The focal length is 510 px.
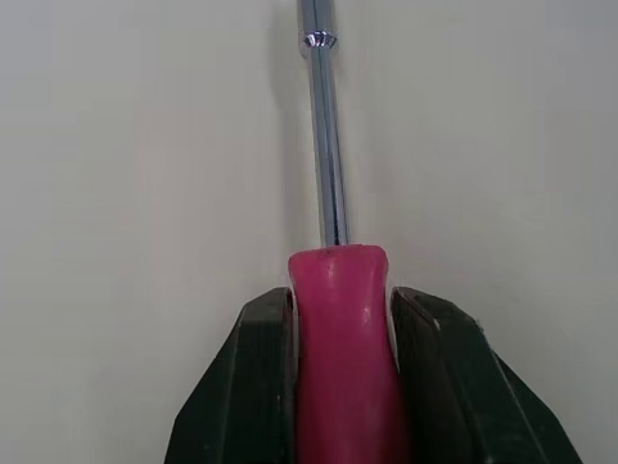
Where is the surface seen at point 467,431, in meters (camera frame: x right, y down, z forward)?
(0.019, 0.024, 0.060)

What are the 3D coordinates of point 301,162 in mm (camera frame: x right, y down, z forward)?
(-2, -17, 130)

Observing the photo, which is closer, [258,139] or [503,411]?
[503,411]

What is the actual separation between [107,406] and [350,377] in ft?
0.180

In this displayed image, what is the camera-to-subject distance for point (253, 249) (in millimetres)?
120

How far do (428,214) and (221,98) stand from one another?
0.208 feet

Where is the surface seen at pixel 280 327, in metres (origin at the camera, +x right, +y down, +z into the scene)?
(-0.004, 0.015, 0.076)

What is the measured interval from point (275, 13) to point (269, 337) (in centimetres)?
11.3

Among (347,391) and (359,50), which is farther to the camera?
(359,50)

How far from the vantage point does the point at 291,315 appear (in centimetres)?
9.0

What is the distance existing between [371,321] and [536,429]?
0.106ft

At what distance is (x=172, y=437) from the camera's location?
61 millimetres

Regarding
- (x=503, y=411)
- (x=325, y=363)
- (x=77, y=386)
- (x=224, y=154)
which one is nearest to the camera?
(x=503, y=411)

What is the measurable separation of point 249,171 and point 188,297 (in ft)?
0.117

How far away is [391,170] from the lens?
13.0cm

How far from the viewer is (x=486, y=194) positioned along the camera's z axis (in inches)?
5.03

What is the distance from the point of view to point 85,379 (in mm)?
105

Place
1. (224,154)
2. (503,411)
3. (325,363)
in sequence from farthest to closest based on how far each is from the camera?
(224,154) > (325,363) > (503,411)

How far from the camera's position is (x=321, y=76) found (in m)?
0.117

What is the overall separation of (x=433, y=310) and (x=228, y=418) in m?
0.037

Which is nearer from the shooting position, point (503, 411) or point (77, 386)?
point (503, 411)

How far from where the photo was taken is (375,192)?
0.417 ft

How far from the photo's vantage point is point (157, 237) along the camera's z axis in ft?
0.396
